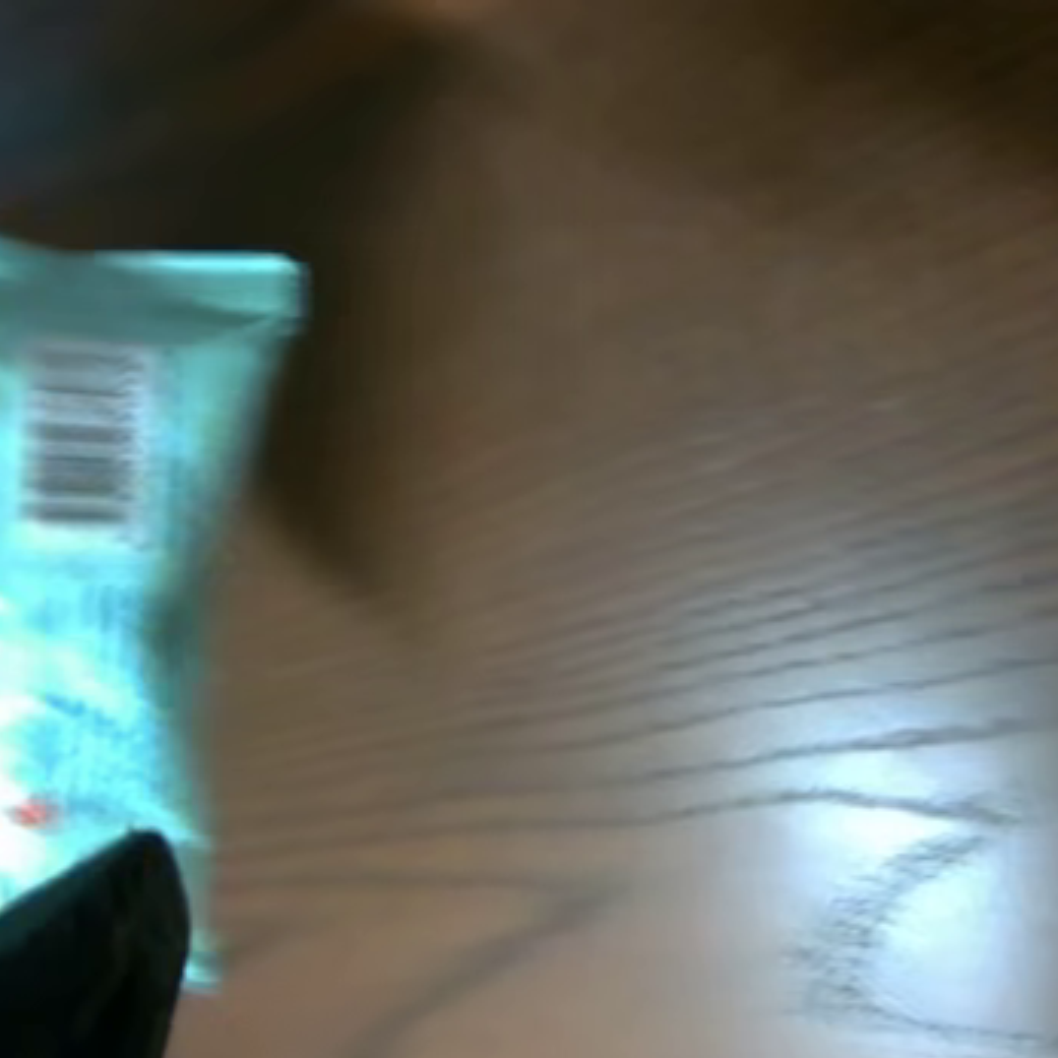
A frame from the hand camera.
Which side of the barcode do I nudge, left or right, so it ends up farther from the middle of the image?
Right.
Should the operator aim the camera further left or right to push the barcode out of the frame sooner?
Right.
